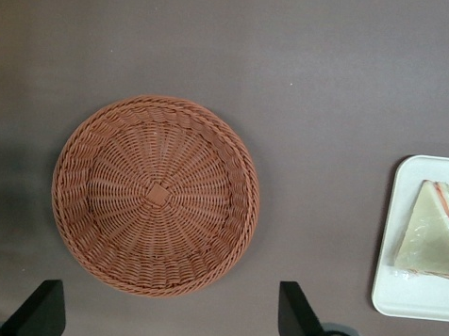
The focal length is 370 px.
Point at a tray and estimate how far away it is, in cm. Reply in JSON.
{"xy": [403, 294], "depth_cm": 59.0}
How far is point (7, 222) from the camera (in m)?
0.58
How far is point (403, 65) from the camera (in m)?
0.53
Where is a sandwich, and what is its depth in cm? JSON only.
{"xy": [437, 247], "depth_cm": 54.4}
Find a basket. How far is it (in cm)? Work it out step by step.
Location: (156, 200)
Opposite edges: (52, 196), (257, 196)
Span in pixels = 257 - 52 = 205 px
Actual span ≈ 29.1 cm
Distance = focal length * actual span / span in pixels = 370 * 29.1 / 205 = 52.5 cm
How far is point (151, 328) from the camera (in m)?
0.61
